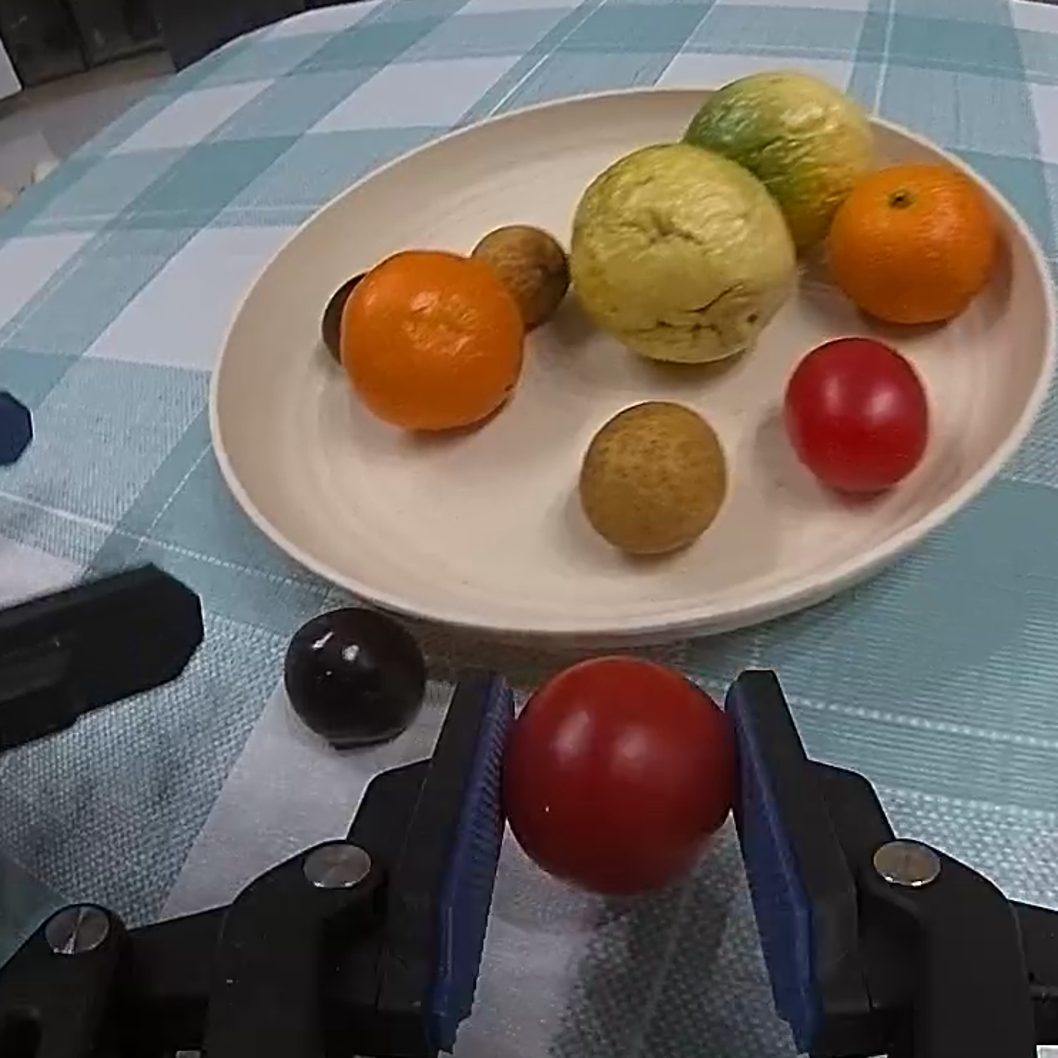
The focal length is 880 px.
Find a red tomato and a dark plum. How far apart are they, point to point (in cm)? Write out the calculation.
Red tomato: pixel (619, 776), depth ≈ 10.0 cm
Dark plum: pixel (355, 679), depth ≈ 14.2 cm
Difference across the image ≈ 4.5 cm
Depth difference = 14.2 − 10.0 = 4.2 cm
Distance = √(difference across the image² + depth difference²) = √(4.5² + 4.2²) = 6.2 cm
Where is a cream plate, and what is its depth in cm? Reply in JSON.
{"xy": [348, 484], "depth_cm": 19.4}
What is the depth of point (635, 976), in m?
0.121
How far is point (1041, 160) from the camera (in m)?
0.259
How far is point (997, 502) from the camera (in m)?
0.171
